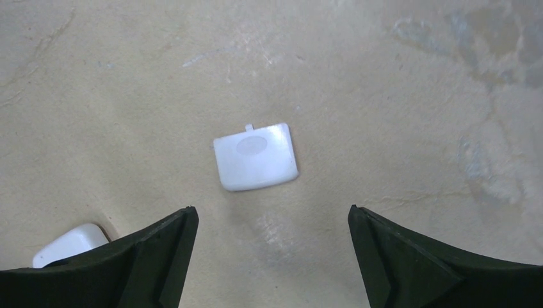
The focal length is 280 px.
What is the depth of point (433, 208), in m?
0.162
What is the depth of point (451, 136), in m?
0.156
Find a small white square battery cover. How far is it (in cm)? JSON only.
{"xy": [255, 156], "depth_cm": 17.1}
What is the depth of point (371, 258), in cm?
11.3
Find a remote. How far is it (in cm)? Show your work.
Position in the image: (69, 244)
Opposite edges: (32, 258), (101, 231)
Size in pixels = √((101 − 32)² + (258 − 231)²) = 74 px
Actual size ≈ 5.1 cm
Depth = focal length × actual size ÷ size in pixels = 280 × 5.1 ÷ 74 = 19.3 cm
